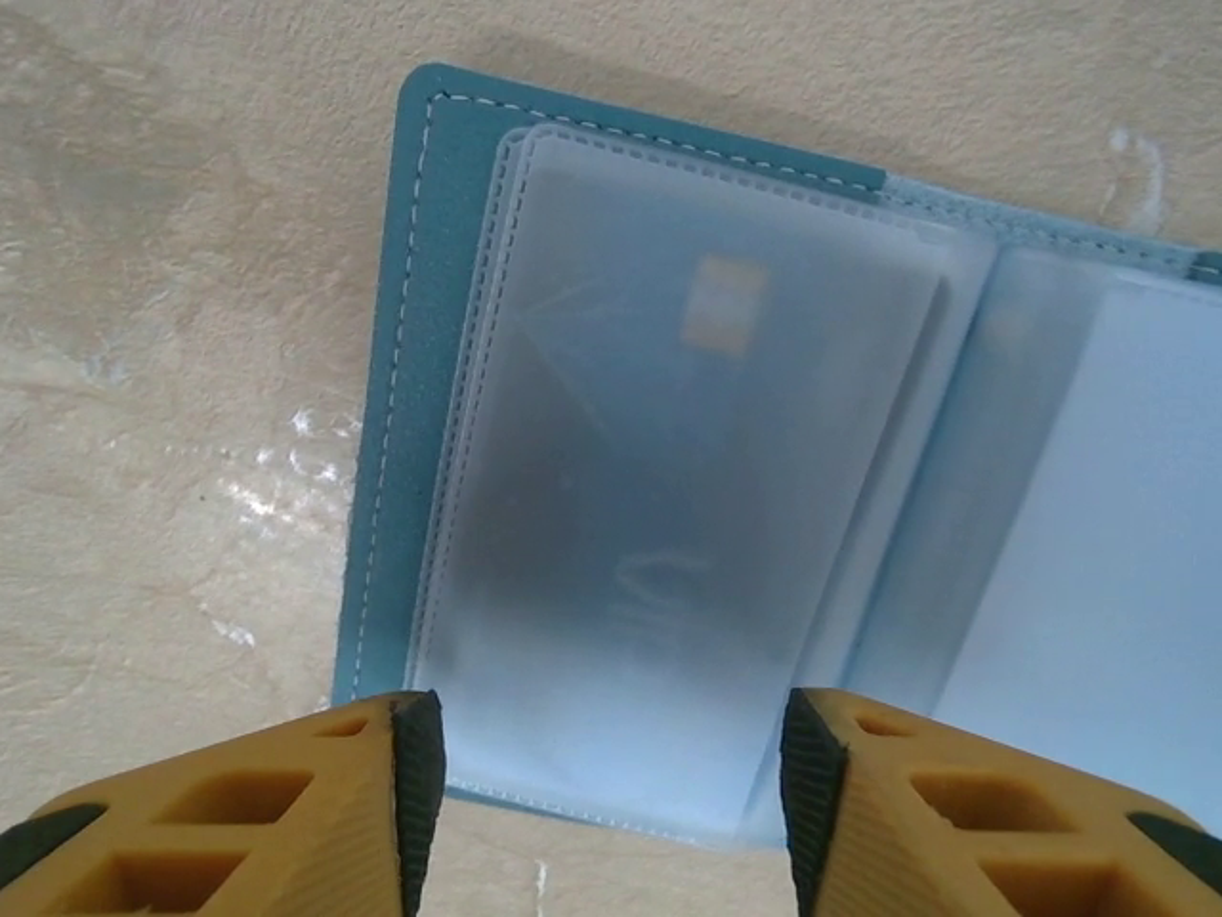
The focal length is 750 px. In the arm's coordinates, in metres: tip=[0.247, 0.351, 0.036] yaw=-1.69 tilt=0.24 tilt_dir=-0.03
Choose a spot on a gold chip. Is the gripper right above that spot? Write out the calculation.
Gold chip: at (726, 308)
Going straight down, the gripper lands at: (615, 664)
Gap right in the picture ≈ 0.014 m
Gap up in the picture ≈ 0.051 m
Picture right, in the arm's axes = (cos(yaw), sin(yaw)) = (cos(-1.69), sin(-1.69)) = (-0.119, -0.993)
Picture up, in the arm's axes = (-sin(yaw), cos(yaw)) = (0.993, -0.119)
Move = gap right × picture right + gap up × picture up = 0.014 × (-0.119, -0.993) + 0.051 × (0.993, -0.119) = (0.049, -0.020) m
Target = tip + move = (0.247, 0.351) + (0.049, -0.020) = (0.296, 0.331) m
Length of the move = √(0.049² + (-0.020)²) = 0.053 m
Lined up (within 0.02 m)? 0.053 ≥ 0.02, so no
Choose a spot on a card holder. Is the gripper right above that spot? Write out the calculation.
Card holder: at (411, 383)
Going straight down, the gripper lands at: (615, 664)
Gap right in the picture ≈ -0.028 m
Gap up in the picture ≈ 0.041 m
Picture right, in the arm's axes = (cos(yaw), sin(yaw)) = (cos(-1.69), sin(-1.69)) = (-0.119, -0.993)
Picture up, in the arm's axes = (-sin(yaw), cos(yaw)) = (0.993, -0.119)
Move = gap right × picture right + gap up × picture up = -0.028 × (-0.119, -0.993) + 0.041 × (0.993, -0.119) = (0.044, 0.023) m
Target = tip + move = (0.247, 0.351) + (0.044, 0.023) = (0.291, 0.374) m
Length of the move = √(0.044² + 0.023²) = 0.050 m
Lined up (within 0.02 m)? 0.050 ≥ 0.02, so no
